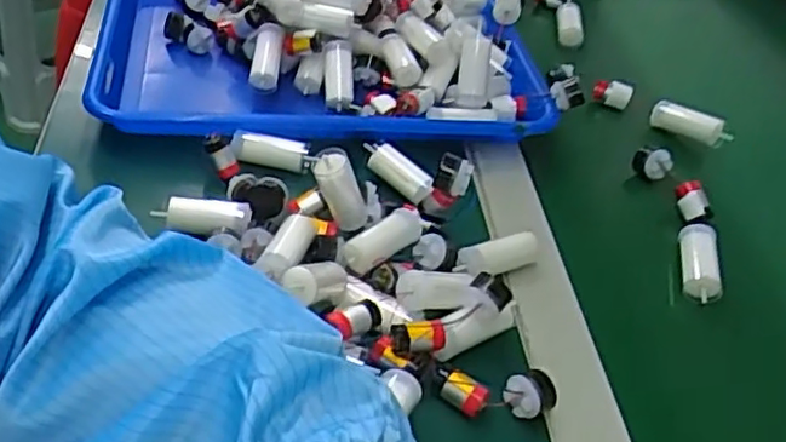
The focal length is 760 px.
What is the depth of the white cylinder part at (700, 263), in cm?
46.8
